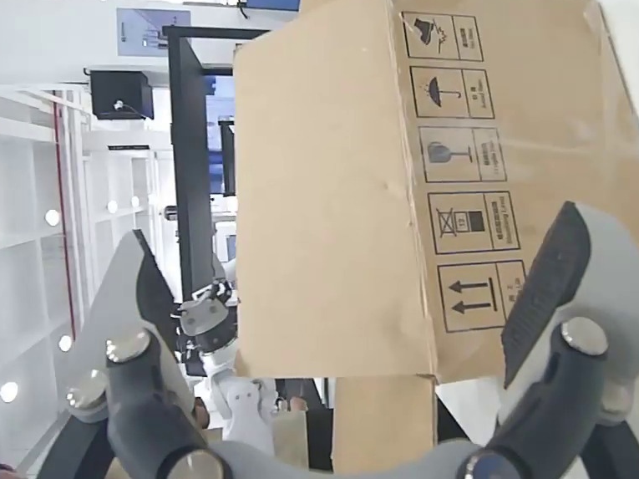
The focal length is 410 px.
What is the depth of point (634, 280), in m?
0.078
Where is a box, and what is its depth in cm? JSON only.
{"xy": [414, 129], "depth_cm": 22.6}
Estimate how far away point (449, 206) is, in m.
0.219
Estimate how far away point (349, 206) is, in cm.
23.1
